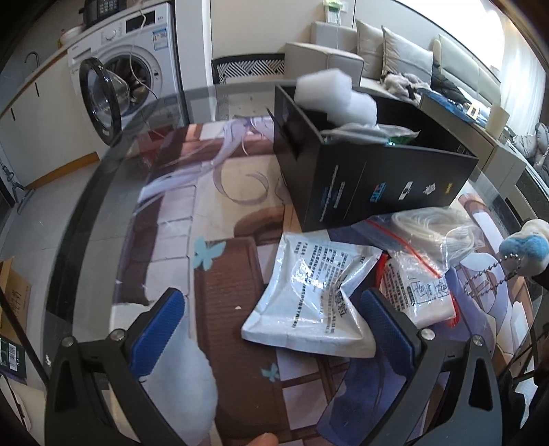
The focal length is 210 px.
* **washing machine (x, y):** (120, 85)
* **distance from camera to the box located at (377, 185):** 5.0 inches.
